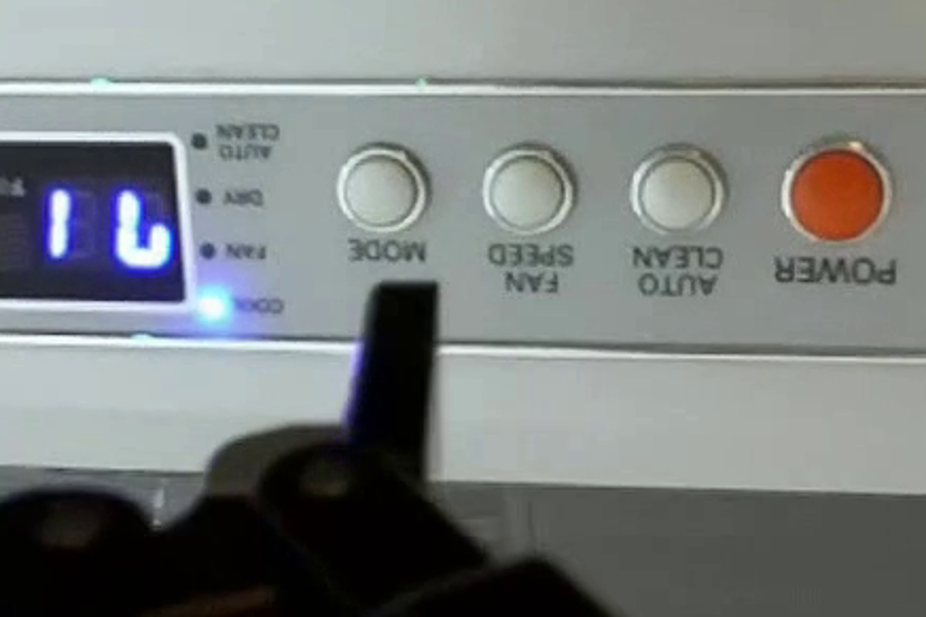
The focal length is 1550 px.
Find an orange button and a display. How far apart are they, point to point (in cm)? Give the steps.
Orange button: pixel (835, 185), depth ≈ 26.1 cm
Display: pixel (73, 196), depth ≈ 28.0 cm
Difference across the image ≈ 13.3 cm
Depth difference = 28.0 - 26.1 = 1.9 cm
Straight-line distance = √(difference across the image² + depth difference²) = √(13.3² + 1.9²) = 13.4 cm
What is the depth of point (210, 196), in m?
0.276
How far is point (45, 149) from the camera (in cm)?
27.8
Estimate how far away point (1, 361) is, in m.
0.290
